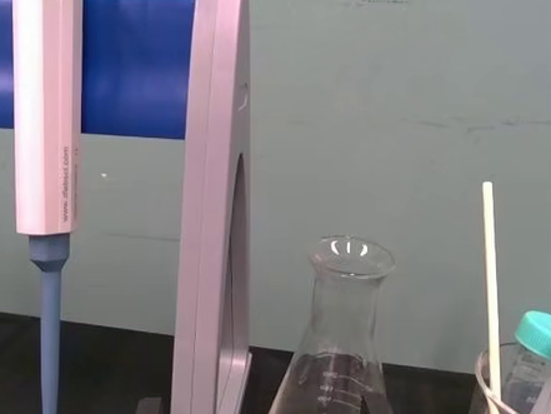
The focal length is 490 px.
Q1. what depth is the spot at pixel (236, 378) at
In m, please. Number only.
A1. 0.348

Q2. What is the depth value of the spot at pixel (547, 290), in m? Number only.
A2. 0.626

Q3. the spot at pixel (407, 3) further than 0.9 metres from cam
A3. no

Q4. How distant is the spot at pixel (296, 104) from the spot at pixel (547, 290), in m? Number only.
A4. 0.384

Q5. Is the camera closer to the spot at pixel (296, 104) than to the spot at pixel (100, 390)?
A5. no

